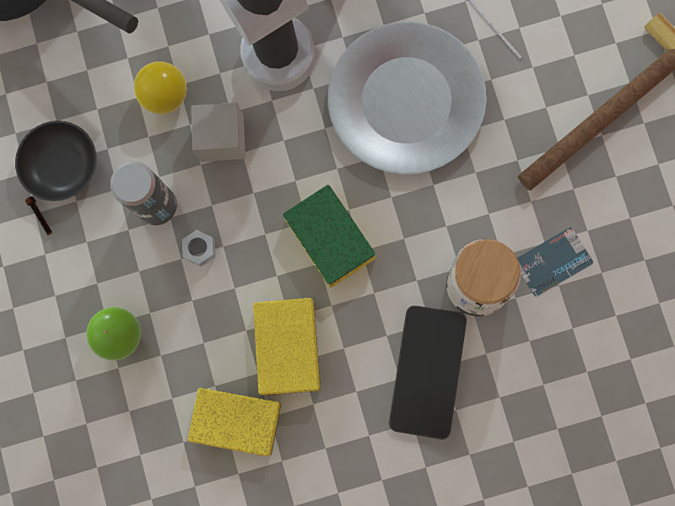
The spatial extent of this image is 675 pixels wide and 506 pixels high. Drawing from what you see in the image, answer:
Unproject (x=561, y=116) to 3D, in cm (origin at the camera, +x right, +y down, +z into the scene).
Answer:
(28.7, -17.5, 132.3)

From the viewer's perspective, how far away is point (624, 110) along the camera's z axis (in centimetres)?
130.2

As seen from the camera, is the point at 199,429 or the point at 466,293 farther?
the point at 199,429

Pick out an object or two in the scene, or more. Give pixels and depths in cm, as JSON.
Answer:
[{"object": "bowl", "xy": [56, 160], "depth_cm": 134.3}, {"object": "ball", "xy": [159, 88], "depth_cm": 128.8}]

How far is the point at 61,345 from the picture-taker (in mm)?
1309

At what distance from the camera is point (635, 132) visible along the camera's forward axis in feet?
4.316

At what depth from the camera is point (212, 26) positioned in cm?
136.5

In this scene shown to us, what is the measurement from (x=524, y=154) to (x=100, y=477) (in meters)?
0.670

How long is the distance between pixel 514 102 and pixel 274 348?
0.440 metres

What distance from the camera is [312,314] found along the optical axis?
4.164 ft

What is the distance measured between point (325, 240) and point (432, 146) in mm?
186

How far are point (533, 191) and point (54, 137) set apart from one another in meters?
0.623

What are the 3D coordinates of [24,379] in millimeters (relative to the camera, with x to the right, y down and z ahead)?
(-396, 159, 1305)

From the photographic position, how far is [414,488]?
1.260 metres

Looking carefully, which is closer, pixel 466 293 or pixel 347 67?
pixel 466 293

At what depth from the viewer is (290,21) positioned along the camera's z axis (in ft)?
3.999

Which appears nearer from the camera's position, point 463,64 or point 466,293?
point 466,293

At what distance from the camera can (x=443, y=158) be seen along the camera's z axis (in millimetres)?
1306
